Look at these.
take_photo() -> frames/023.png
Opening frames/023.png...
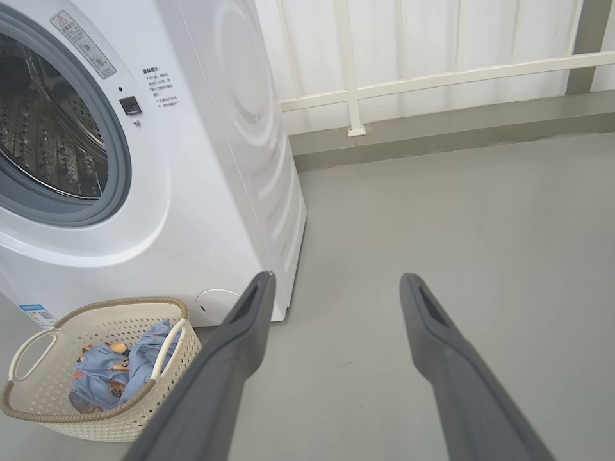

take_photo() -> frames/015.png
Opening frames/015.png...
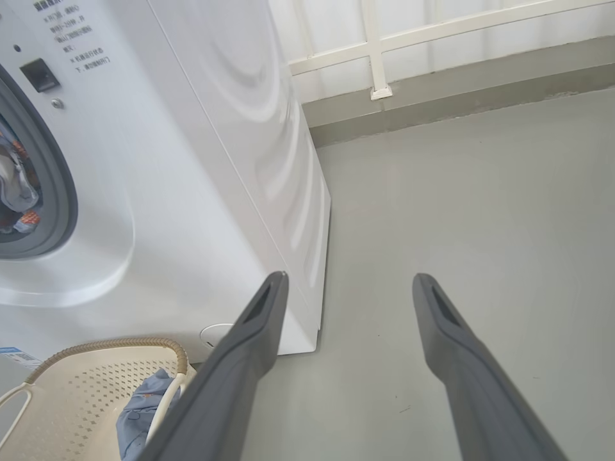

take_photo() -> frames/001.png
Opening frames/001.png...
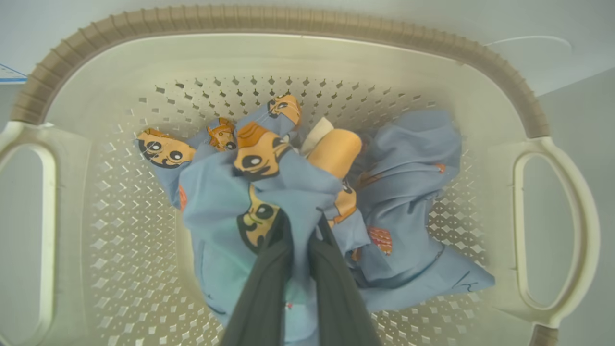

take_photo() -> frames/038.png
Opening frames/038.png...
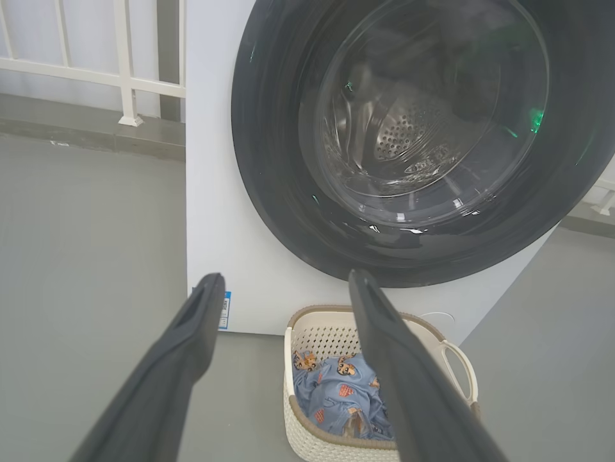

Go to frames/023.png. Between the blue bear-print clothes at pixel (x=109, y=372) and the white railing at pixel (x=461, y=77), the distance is 1284mm.
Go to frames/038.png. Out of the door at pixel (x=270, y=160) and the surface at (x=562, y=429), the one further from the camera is the surface at (x=562, y=429).
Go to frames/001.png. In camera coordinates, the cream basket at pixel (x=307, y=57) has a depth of 139mm.
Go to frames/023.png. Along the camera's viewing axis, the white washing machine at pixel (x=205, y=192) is 465mm out.
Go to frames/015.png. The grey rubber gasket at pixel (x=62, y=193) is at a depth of 335mm.
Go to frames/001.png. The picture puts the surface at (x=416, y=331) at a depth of 187mm.
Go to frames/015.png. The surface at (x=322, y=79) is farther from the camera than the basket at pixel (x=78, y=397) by 573mm.
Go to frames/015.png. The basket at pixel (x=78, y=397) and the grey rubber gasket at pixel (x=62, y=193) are 377mm apart.
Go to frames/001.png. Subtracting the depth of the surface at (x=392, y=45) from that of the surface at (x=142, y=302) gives 29mm.
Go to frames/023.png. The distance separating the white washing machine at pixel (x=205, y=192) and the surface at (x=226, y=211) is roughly 41mm.
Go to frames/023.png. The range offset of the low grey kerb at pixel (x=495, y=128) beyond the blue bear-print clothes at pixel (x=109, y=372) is 512mm.
